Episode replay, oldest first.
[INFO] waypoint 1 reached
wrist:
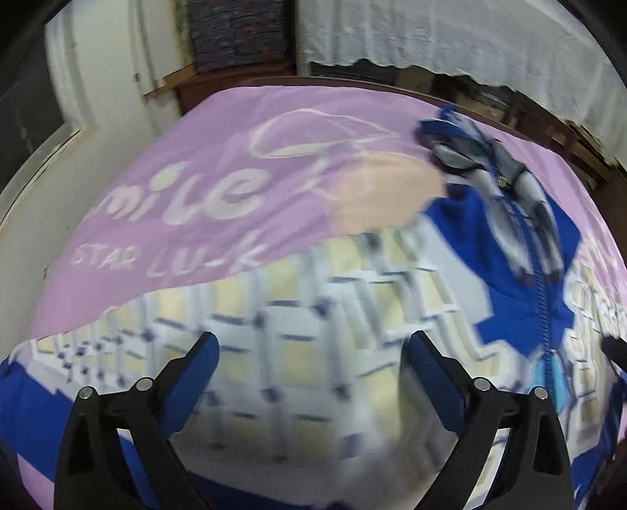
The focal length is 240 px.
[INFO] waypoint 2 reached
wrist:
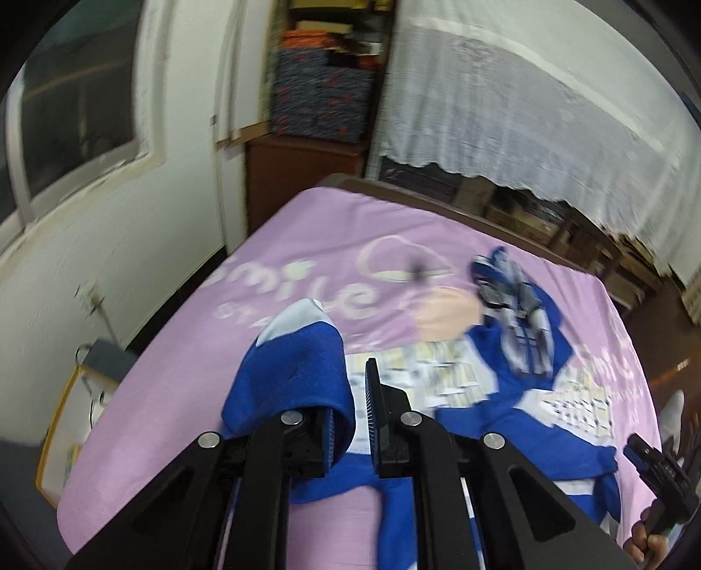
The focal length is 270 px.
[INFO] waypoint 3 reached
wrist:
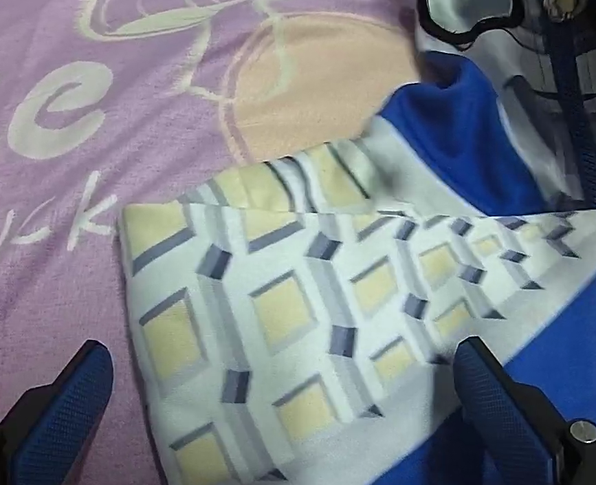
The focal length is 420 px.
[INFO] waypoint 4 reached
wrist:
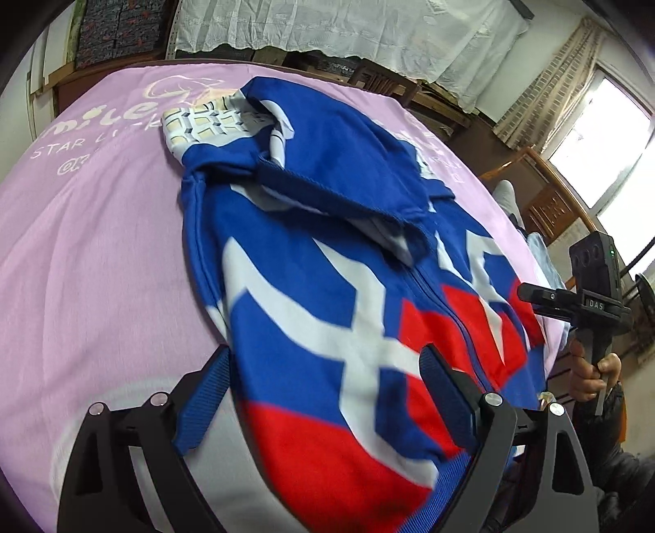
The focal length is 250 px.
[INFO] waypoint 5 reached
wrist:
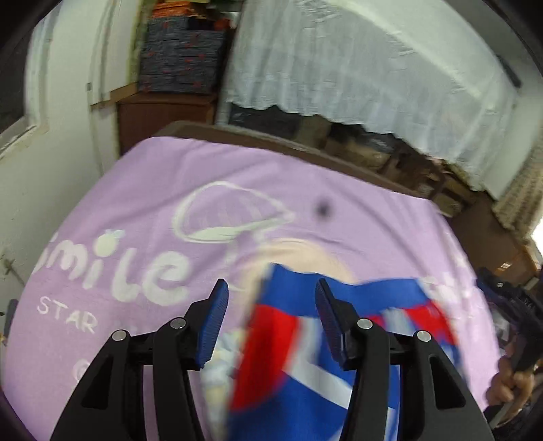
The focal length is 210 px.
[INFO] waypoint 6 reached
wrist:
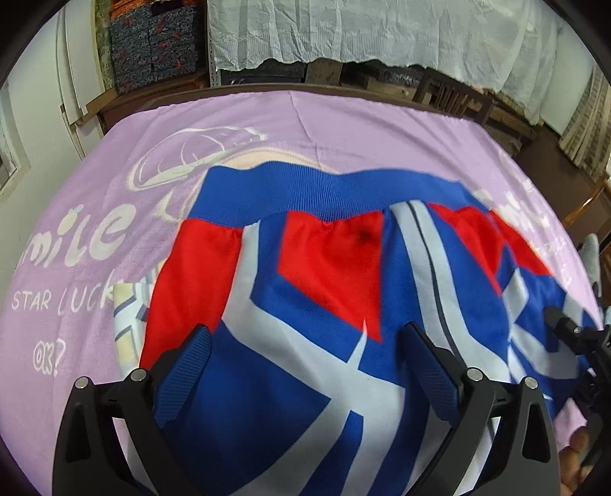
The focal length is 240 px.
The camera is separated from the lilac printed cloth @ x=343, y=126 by 29 cm.
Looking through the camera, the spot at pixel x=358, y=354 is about 10 cm away.
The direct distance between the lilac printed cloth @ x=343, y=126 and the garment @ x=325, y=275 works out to 27 cm.
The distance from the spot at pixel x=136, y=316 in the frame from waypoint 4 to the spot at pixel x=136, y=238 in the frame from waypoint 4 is 6 cm.
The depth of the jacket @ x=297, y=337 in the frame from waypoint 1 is 11 cm.
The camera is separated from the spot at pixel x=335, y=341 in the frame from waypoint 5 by 8 cm.
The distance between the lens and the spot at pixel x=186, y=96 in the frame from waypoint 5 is 94 cm.
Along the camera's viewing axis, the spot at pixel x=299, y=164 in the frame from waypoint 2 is 122 cm out.
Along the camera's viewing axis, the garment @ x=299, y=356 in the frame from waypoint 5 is 16 cm out.
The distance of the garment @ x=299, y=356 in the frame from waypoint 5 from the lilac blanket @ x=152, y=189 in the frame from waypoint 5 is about 29 cm.
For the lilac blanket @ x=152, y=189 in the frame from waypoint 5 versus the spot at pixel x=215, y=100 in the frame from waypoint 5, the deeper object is the spot at pixel x=215, y=100 in the frame from waypoint 5.
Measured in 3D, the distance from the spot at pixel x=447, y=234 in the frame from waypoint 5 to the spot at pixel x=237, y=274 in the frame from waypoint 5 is 61 cm.
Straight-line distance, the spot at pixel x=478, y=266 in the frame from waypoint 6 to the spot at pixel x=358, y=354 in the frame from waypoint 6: 9 cm.
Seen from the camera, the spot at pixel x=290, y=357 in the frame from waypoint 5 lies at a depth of 15 cm.
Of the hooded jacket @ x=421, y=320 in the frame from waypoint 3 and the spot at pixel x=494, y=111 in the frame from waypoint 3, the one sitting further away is the spot at pixel x=494, y=111 in the frame from waypoint 3.
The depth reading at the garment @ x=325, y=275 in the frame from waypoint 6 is 11 cm.
